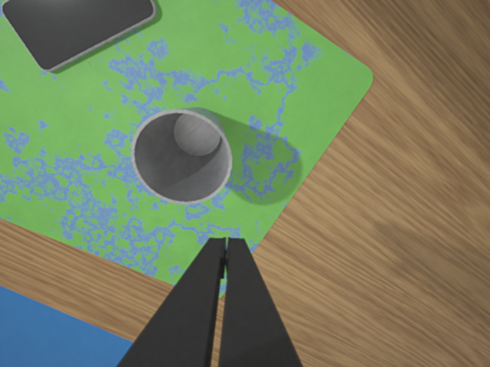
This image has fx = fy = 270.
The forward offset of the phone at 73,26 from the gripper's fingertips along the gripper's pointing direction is 20.0 cm.
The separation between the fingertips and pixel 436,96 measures 33.1 cm.
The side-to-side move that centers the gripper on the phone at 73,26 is 17.1 cm left.
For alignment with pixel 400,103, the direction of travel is right.
